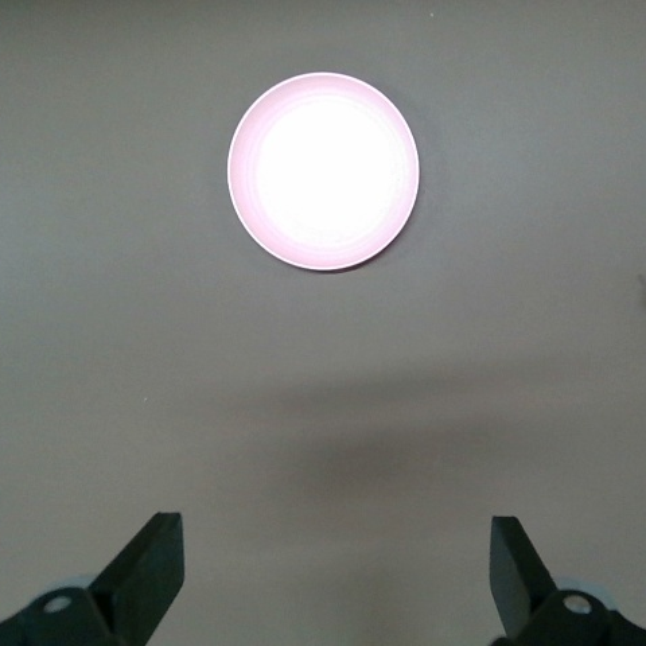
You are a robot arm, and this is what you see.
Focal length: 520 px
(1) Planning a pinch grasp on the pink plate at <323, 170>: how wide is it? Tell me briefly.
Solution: The width across the pink plate at <323, 170> works out to 19.6 centimetres.
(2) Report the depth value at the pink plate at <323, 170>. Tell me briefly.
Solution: From the viewpoint of this photo, the pink plate at <323, 170> is 54.6 centimetres away.
